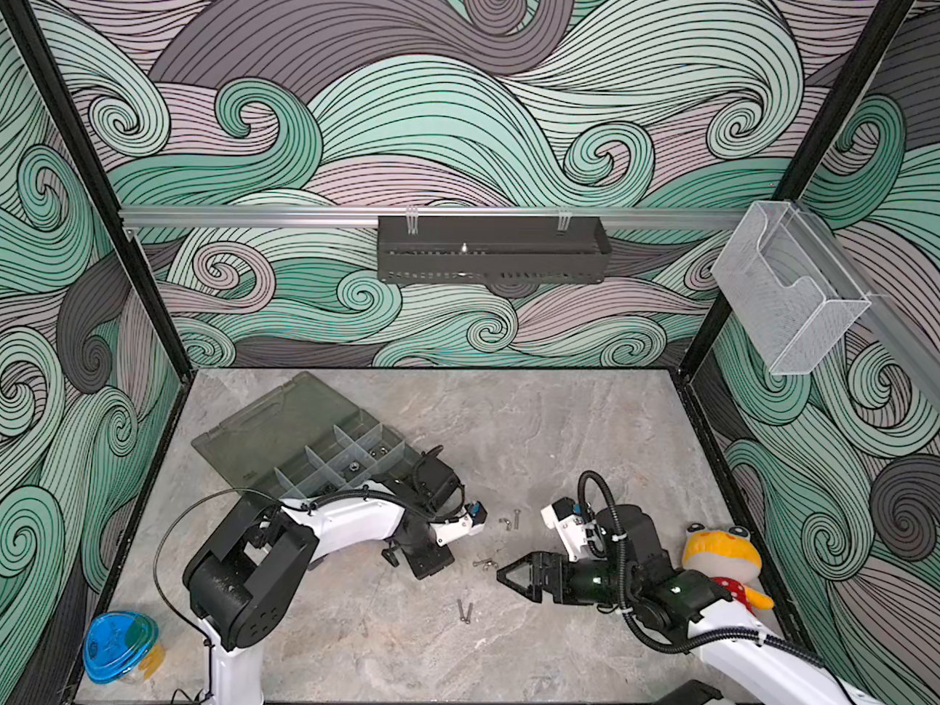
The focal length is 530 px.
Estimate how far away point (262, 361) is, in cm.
126.8
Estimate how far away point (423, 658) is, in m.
0.833
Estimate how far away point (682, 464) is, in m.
1.072
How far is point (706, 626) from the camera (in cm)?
55.2
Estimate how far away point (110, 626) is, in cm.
76.5
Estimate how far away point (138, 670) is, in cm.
77.8
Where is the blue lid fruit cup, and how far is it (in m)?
(121, 646), 0.742 m
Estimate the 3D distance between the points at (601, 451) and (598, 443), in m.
0.018
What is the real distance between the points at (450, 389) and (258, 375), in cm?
44.5
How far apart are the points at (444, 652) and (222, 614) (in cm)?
45.8
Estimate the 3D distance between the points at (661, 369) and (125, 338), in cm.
117.3
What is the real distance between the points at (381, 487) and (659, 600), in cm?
34.8
